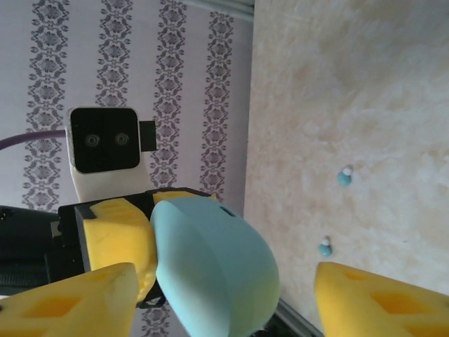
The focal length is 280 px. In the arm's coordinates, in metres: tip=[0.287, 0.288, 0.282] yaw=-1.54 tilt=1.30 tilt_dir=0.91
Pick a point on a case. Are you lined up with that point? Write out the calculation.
Case: pixel (211, 267)
Spot straight below the gripper: (226, 275)
Gap right in the image ≈ 0.011 m, ignoring height (the point only appears left of the landing spot because of the viewpoint)
Gap up in the image ≈ 0.005 m
Image right, in the arm's axes = (cos(yaw), sin(yaw)) = (cos(-1.54), sin(-1.54)) = (0.031, -1.000)
Image up, in the arm's axes = (-sin(yaw), cos(yaw)) = (1.000, 0.031)
Move = gap right × image right + gap up × image up = 0.011 × (0.031, -1.000) + 0.005 × (1.000, 0.031) = (0.005, -0.011) m
Target = tip + move = (0.287, 0.288) + (0.005, -0.011) = (0.292, 0.277) m
Length of the move = √(0.005² + (-0.011)²) = 0.012 m
Lined up (within 0.02 m)? 0.012 < 0.02, so yes
